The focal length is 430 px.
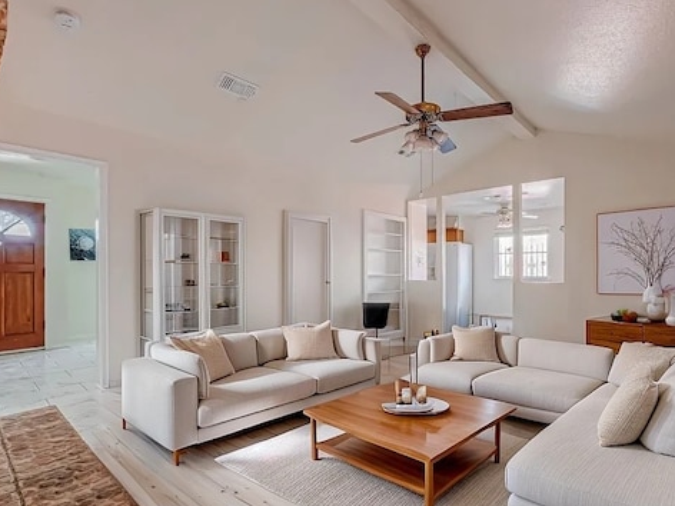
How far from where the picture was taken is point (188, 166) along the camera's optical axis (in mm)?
5113

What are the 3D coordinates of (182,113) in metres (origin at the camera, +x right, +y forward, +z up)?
(-1.54, 4.45, 1.38)

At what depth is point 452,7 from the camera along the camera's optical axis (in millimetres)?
3017

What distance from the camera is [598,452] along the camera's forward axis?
1872 millimetres

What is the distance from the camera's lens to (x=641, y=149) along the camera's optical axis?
4.83m

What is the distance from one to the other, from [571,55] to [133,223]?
434cm

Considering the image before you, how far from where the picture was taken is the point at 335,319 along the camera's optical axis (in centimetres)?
646

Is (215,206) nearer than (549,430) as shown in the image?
No

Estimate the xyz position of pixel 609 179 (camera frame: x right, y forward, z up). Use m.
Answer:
(3.30, 5.05, 0.89)

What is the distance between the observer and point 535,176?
5.70 metres

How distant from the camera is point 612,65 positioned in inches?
125

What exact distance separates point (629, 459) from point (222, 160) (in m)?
4.94

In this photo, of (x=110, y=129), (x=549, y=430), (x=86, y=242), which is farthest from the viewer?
(x=86, y=242)

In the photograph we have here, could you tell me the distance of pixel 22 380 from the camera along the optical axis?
500cm

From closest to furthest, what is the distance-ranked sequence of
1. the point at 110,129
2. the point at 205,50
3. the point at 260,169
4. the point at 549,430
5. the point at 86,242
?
the point at 549,430 < the point at 205,50 < the point at 110,129 < the point at 260,169 < the point at 86,242

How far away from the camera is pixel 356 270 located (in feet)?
22.4

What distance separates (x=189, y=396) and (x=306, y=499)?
3.38 ft

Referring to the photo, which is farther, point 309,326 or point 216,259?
point 216,259

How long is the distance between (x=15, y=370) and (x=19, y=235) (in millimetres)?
2286

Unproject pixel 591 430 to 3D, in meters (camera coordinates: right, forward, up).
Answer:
(1.32, 2.11, -0.92)

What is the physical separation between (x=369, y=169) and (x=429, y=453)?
16.1ft

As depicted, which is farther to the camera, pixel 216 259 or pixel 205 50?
pixel 216 259

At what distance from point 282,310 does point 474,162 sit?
3.59 metres
